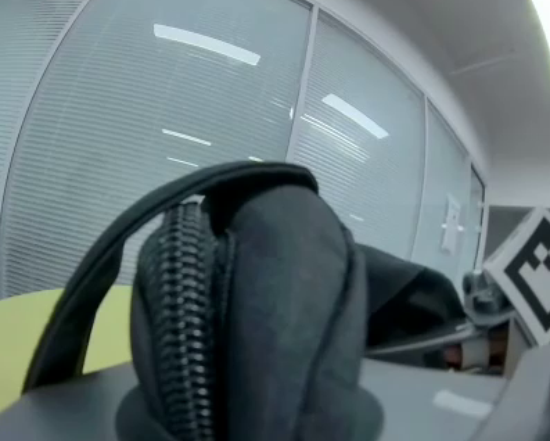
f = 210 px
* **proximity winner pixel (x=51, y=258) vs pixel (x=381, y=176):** pixel (x=51, y=258)
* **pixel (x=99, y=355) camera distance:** 25.4 centimetres
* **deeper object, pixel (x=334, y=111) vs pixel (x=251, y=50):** pixel (x=334, y=111)
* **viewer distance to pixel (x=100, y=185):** 57.6 centimetres
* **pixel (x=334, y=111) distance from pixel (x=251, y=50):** 51.1 centimetres
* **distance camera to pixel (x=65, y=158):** 50.9 centimetres
